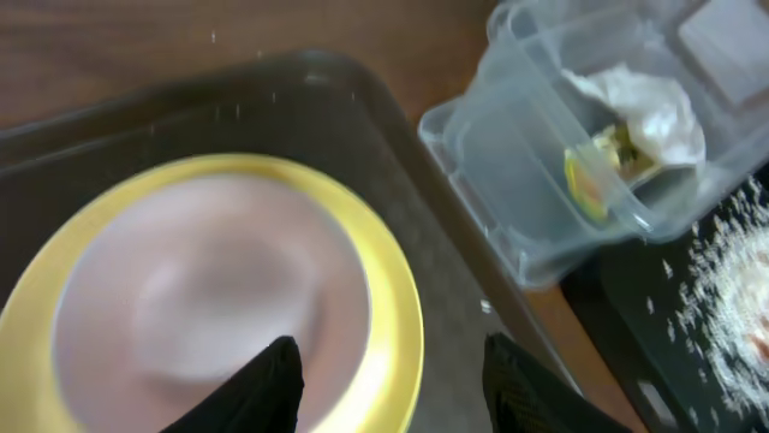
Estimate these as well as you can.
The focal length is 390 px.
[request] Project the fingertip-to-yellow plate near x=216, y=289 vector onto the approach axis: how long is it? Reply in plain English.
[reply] For the fingertips to be even with the yellow plate near x=216, y=289, the arm must advance 10cm.
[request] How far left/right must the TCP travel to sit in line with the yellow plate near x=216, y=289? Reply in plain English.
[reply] The sideways correction needed to align the end effector with the yellow plate near x=216, y=289 is 9cm to the left.
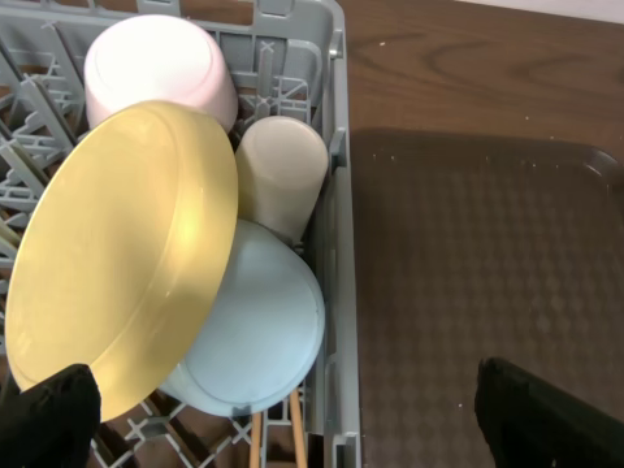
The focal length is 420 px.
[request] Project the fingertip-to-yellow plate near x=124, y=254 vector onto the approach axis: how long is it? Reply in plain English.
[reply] For the fingertips to be even with the yellow plate near x=124, y=254, the arm must advance 10cm.
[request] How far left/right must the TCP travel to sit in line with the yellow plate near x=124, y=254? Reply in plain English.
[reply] The sideways correction needed to align the end effector with the yellow plate near x=124, y=254 is 7cm to the left.
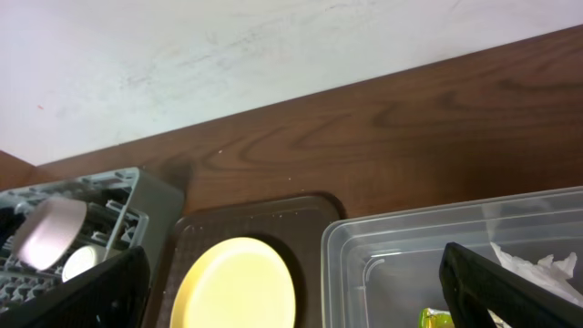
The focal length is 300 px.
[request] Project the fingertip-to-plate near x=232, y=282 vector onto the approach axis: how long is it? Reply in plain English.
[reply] For the fingertips to be even with the plate, the arm must advance 23cm.
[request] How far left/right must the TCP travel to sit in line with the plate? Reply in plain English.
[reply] The sideways correction needed to align the end effector with the plate is 8cm to the left.
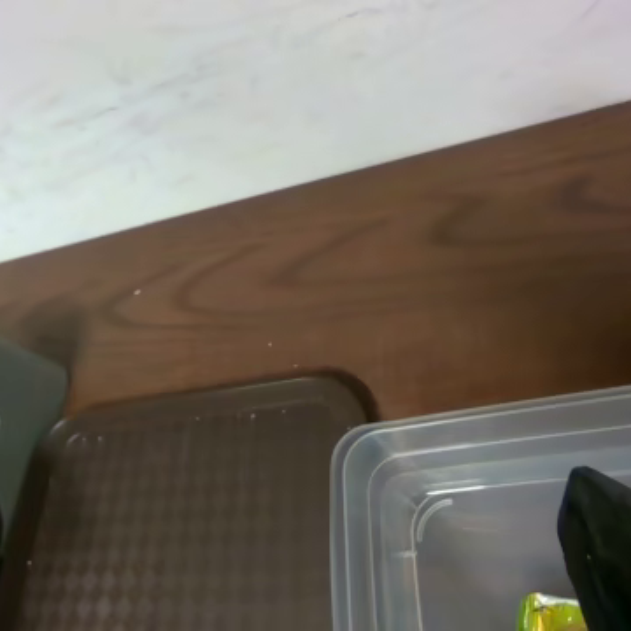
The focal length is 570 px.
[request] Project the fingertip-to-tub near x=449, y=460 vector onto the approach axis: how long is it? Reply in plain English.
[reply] For the fingertips to be even with the tub near x=449, y=460, the arm must advance 17cm.
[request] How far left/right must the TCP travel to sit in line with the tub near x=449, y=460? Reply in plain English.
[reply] The sideways correction needed to align the end effector with the tub near x=449, y=460 is 9cm to the right.
